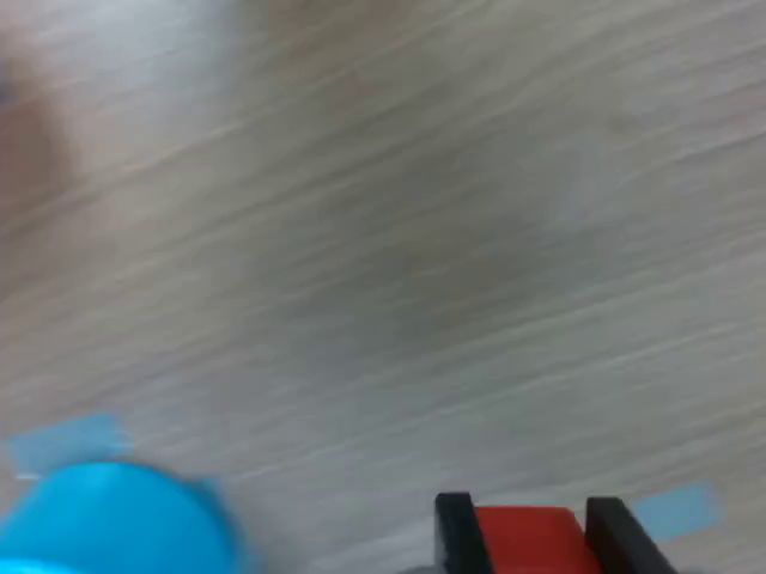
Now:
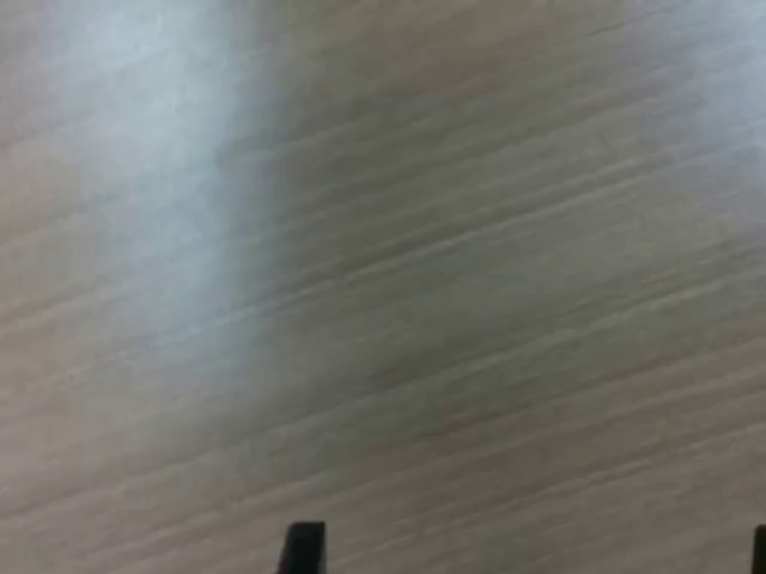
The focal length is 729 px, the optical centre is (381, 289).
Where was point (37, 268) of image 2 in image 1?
out of view
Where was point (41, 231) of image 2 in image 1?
out of view
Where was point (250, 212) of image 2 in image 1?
out of view
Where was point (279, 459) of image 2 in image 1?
out of view
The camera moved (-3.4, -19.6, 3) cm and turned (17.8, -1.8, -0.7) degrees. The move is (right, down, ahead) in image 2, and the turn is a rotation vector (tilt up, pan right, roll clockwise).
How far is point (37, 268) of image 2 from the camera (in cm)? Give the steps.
Same point in image 1: out of view, so can't triangulate
Estimated depth ≈ 22.6 cm
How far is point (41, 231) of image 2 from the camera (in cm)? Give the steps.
Same point in image 1: out of view, so can't triangulate
Estimated depth ≈ 22.7 cm
